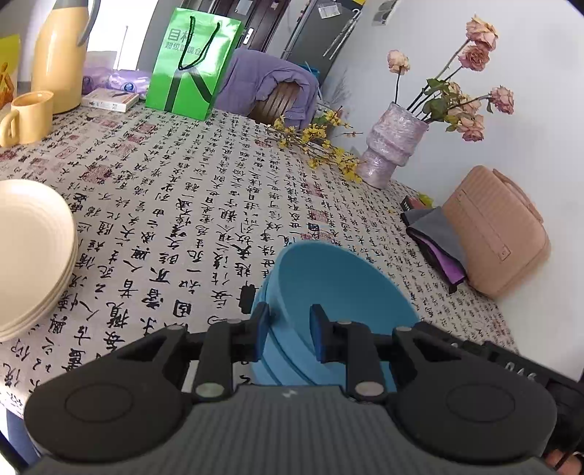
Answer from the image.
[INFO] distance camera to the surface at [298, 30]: 235.1 cm
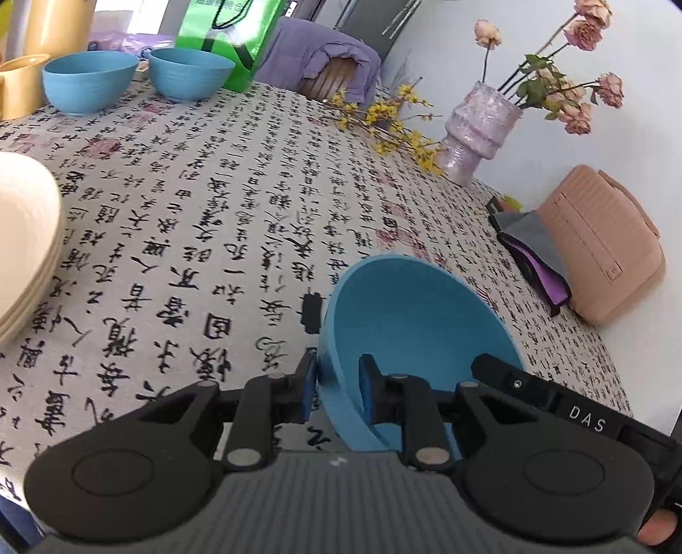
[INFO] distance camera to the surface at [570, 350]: 42.0 cm
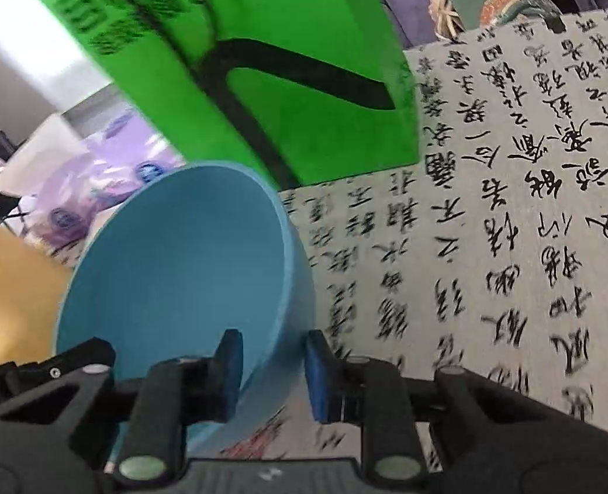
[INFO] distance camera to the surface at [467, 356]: 20.8 cm
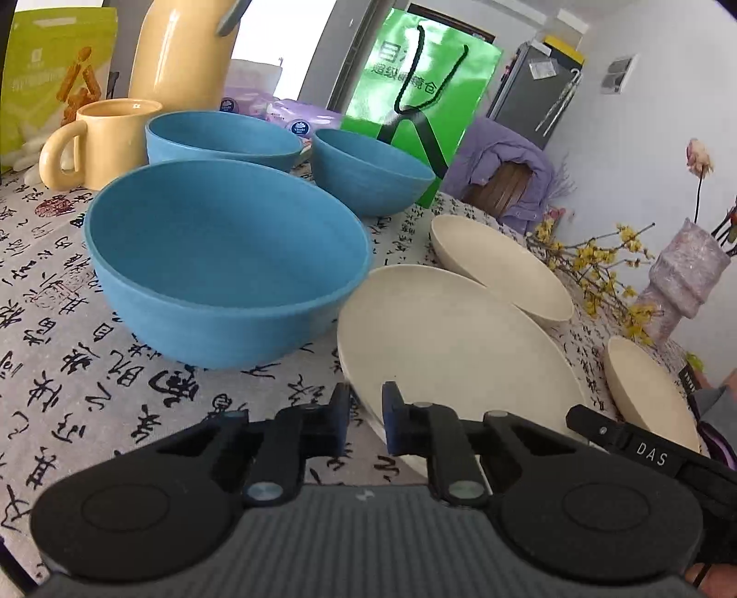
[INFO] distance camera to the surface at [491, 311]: 27.3 cm
